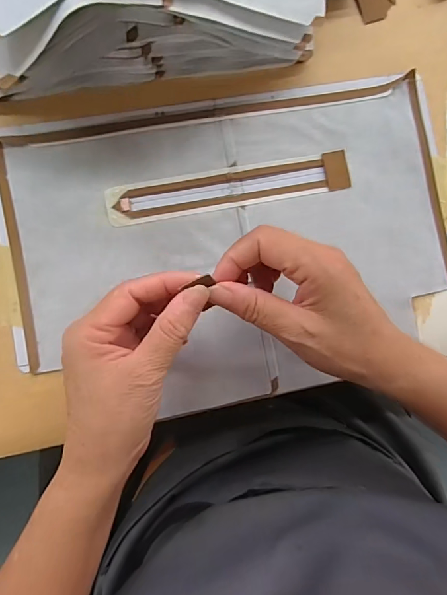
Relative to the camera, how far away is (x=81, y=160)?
32.4 centimetres

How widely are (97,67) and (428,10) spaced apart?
0.291 meters

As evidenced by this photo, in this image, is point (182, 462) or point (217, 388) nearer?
point (217, 388)

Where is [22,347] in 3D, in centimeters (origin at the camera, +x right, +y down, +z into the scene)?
(-15.7, 3.8, 32.5)

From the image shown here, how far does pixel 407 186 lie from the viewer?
34.6 cm

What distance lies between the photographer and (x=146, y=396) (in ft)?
0.785

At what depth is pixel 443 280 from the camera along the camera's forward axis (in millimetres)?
352

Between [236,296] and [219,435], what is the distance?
191 mm

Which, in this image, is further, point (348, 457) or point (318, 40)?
point (348, 457)

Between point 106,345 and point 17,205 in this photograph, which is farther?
point 17,205

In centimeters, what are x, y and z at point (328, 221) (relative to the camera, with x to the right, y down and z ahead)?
(9.0, -6.5, 34.6)

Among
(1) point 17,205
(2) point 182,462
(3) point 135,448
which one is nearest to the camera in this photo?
(3) point 135,448

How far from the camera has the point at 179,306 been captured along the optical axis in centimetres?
24.6

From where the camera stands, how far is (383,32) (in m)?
0.345

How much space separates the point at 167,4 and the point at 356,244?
225 mm

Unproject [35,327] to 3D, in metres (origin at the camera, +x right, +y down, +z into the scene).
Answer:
(-0.146, 0.023, 0.324)

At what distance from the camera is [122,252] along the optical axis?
331 millimetres

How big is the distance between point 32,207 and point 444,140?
1.157ft

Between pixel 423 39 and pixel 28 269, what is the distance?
0.388 metres

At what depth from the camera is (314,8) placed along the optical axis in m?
0.296

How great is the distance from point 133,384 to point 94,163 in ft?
0.611

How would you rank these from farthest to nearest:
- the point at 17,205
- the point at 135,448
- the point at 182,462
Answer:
1. the point at 182,462
2. the point at 17,205
3. the point at 135,448

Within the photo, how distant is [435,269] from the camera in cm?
35.1
